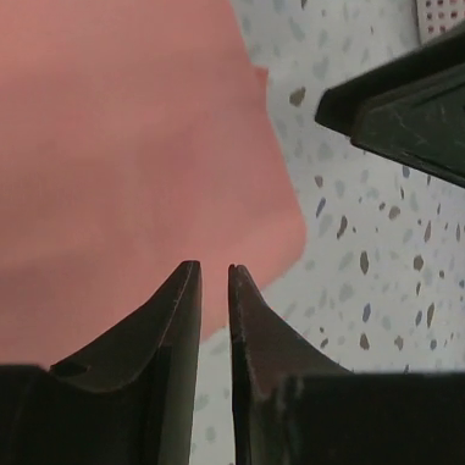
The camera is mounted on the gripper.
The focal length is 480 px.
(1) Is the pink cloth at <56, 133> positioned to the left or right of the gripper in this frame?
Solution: left
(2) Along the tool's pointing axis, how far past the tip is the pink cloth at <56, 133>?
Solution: 83 millimeters
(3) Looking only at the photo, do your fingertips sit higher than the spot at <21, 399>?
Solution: yes
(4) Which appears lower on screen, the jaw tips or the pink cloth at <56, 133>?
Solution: the jaw tips
